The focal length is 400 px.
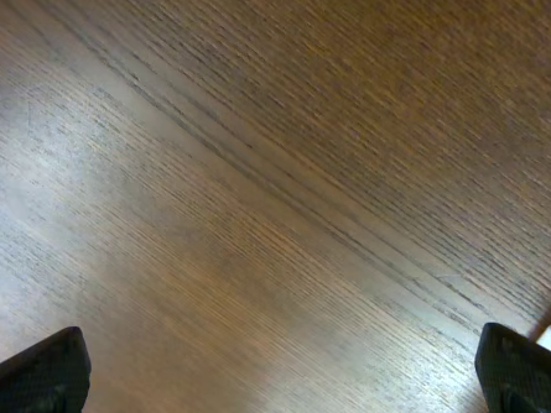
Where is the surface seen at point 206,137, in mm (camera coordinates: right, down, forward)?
(-28, -28, 165)

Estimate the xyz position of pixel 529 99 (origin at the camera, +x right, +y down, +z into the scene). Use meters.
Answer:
(0.081, -0.034, 0.125)

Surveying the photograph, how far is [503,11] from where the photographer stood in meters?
0.118

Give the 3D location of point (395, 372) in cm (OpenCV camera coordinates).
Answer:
(5.7, 7.9, 18.9)

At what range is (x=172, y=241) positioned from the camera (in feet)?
0.637

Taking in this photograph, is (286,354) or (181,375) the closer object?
(286,354)

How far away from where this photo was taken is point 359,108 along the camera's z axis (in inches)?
5.61

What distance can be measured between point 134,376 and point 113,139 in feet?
0.504

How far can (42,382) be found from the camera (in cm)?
7.9

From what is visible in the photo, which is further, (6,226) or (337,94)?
(6,226)

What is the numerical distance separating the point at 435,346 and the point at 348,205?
7.7 cm

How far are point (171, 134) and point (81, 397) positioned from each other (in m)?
0.106

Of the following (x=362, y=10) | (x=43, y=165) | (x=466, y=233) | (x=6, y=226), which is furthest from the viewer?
(x=6, y=226)

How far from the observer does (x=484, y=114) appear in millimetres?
131

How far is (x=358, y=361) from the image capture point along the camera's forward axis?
0.193 m

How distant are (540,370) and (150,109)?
0.155 m

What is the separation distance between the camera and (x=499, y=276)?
154 millimetres

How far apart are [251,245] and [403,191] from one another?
7.1cm

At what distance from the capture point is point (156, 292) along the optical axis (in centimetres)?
21.3

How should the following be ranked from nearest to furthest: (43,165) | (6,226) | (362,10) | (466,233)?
(362,10) < (466,233) < (43,165) < (6,226)

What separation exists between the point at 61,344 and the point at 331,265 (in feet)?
0.368

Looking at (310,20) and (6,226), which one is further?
(6,226)

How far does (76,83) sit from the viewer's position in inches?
6.78
